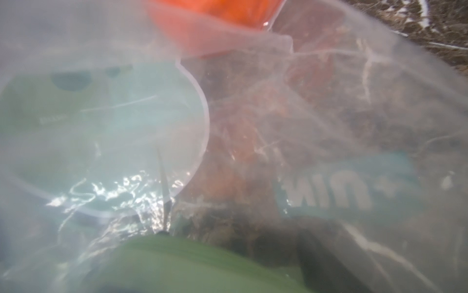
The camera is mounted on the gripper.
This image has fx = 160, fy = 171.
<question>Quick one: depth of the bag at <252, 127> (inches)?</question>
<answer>5.7</answer>
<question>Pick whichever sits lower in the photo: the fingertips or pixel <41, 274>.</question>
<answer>pixel <41, 274></answer>
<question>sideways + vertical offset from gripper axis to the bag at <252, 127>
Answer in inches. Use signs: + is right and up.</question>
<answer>[0.6, 1.5]</answer>
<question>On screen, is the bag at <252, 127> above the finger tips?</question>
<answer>yes</answer>
